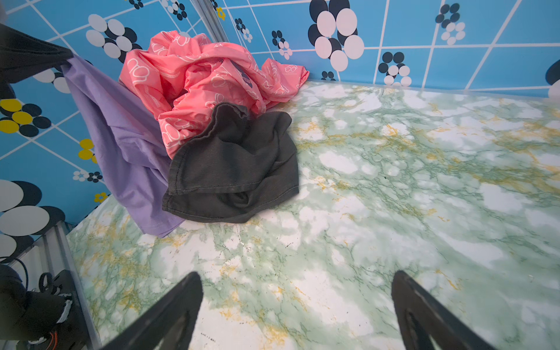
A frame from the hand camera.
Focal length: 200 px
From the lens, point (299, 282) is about 29 cm away.
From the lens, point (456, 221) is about 28 cm away.
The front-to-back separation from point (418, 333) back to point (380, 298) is 17 cm.
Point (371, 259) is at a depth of 28 cm.
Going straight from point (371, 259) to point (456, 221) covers 13 cm.
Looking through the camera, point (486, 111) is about 37 cm away.
